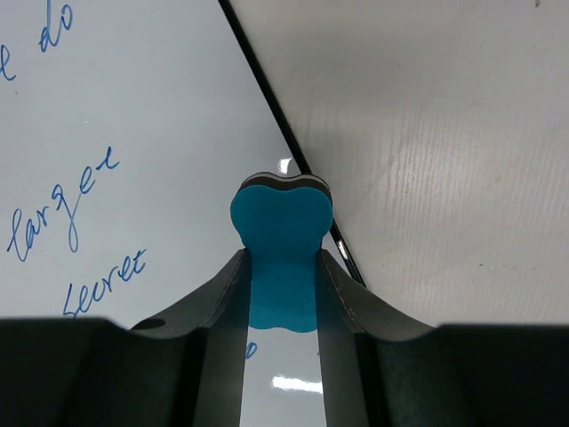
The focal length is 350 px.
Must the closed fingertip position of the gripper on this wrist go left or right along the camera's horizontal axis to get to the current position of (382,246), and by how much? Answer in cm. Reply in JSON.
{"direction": "right", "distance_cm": 6.1}

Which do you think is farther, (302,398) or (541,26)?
(302,398)

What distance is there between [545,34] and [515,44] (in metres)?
0.01

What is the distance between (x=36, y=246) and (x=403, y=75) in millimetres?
282

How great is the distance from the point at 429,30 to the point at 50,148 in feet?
0.83

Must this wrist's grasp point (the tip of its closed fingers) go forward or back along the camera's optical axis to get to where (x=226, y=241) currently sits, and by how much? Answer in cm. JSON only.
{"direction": "forward", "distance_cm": 8.2}

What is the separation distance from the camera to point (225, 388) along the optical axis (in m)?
0.08

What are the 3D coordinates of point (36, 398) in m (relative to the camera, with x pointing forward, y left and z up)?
(0.031, 0.022, -0.016)

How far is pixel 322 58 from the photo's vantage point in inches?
7.69

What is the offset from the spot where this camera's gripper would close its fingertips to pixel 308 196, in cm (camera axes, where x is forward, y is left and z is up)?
(-1.6, -1.0, 2.6)

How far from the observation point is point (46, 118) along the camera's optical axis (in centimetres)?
23.5

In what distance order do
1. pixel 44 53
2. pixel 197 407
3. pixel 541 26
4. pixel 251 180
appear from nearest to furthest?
pixel 197 407 < pixel 251 180 < pixel 541 26 < pixel 44 53

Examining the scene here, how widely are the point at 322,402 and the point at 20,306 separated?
0.25 metres

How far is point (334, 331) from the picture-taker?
8.4cm

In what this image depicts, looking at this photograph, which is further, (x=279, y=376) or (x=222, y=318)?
(x=279, y=376)

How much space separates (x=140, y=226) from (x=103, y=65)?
0.11 meters

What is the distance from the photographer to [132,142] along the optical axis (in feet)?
0.75

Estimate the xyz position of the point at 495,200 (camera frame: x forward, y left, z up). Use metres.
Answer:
(0.194, -0.119, 0.010)

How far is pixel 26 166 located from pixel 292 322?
22.5cm

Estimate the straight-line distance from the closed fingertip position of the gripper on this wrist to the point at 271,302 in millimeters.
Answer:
21

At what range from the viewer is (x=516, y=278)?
0.20m

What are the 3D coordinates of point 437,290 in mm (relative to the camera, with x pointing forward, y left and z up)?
(212, -94, -44)

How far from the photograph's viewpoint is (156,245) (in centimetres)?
24.2

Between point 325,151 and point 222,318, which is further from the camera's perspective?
point 325,151

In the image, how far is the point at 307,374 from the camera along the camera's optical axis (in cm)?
24.4

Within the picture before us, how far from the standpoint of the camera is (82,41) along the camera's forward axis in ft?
0.72

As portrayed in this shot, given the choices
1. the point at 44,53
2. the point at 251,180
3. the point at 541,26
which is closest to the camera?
the point at 251,180
